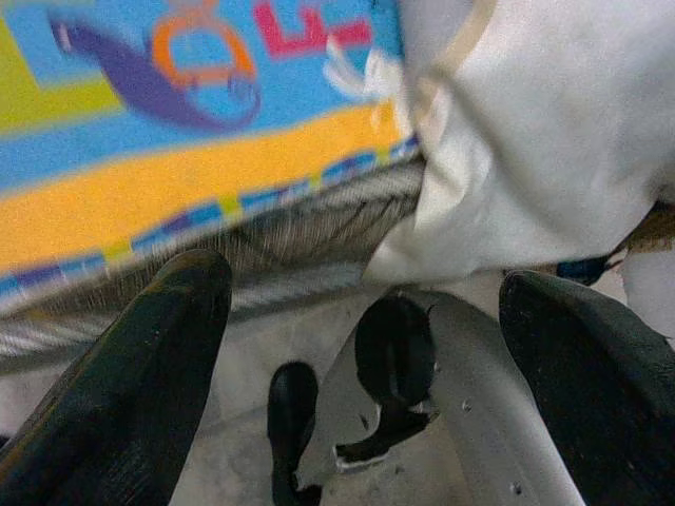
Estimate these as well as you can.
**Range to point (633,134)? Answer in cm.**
~13.8 centimetres

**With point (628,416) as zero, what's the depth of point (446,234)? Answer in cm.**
~10.1 centimetres

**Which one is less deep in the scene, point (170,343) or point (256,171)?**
point (170,343)

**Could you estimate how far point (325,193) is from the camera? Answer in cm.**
~14.4 centimetres

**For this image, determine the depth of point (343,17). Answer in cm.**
~14.9 centimetres

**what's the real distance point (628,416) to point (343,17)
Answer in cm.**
~14.4 centimetres

